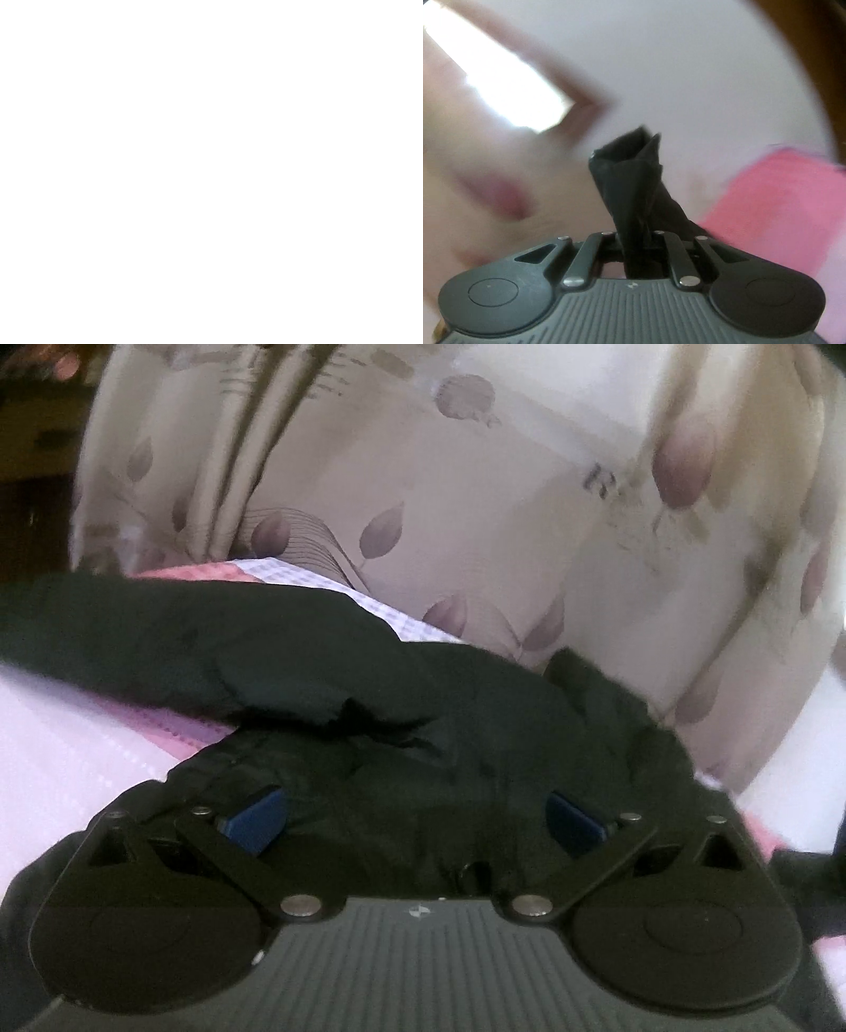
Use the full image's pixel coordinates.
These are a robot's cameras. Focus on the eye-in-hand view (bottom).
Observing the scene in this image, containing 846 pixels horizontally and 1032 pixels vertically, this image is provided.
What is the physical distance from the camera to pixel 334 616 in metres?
0.259

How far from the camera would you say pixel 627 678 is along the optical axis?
1.590 ft

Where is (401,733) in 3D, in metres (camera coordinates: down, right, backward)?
(0.020, -0.009, -0.222)

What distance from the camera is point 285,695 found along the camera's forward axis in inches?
7.39

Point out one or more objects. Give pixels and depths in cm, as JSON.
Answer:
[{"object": "large black jacket", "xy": [371, 703], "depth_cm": 21.0}, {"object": "beige leaf-print curtain", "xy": [476, 502], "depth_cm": 45.9}]

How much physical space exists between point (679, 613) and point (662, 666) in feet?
0.253

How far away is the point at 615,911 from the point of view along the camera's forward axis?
0.054 m

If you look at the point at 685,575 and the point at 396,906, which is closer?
the point at 396,906

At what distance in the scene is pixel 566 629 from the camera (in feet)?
1.558

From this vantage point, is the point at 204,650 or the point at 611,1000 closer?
the point at 611,1000

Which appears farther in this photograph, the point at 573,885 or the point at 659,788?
the point at 659,788

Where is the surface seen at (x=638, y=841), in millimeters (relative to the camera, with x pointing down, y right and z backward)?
(33, 52, -78)

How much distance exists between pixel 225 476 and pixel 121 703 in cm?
41.7

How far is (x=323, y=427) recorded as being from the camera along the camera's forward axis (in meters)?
0.408

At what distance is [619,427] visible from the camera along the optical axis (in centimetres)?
37.4

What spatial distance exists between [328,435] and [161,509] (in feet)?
1.220

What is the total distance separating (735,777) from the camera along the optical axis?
1.599ft

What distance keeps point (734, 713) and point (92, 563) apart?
1125 millimetres
